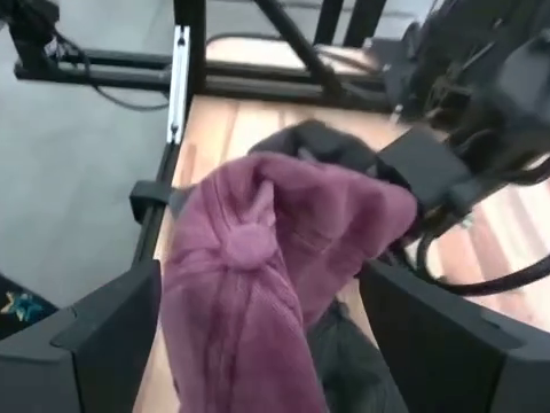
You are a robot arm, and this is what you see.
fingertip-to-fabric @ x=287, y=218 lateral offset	Right by 13 mm
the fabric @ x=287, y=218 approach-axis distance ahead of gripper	40 mm
